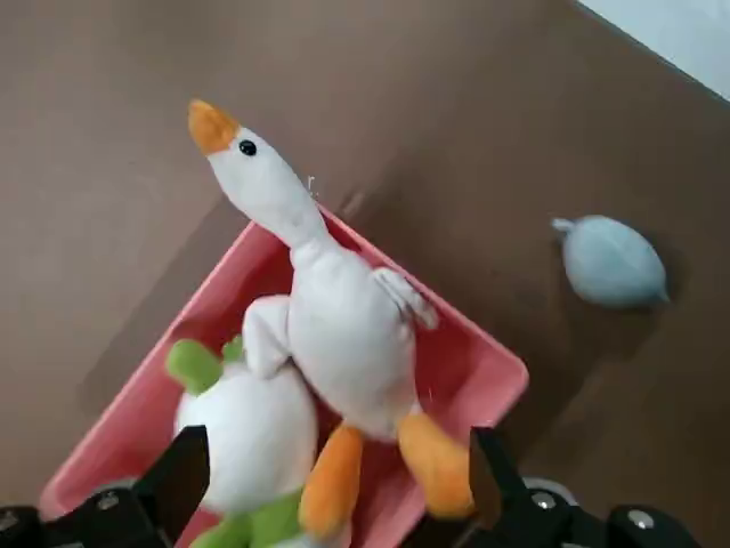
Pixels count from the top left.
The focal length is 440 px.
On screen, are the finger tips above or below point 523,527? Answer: above
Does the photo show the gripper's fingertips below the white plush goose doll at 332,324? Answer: yes
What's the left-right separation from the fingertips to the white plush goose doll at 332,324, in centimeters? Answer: left 1.7cm
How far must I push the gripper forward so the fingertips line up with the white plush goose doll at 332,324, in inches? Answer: 6.6in
